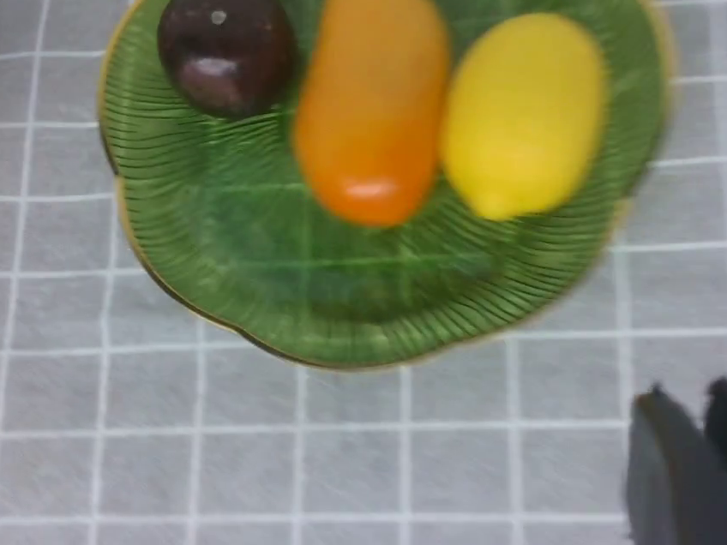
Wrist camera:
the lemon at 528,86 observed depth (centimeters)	30.6
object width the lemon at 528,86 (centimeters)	6.5
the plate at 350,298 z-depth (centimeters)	35.9
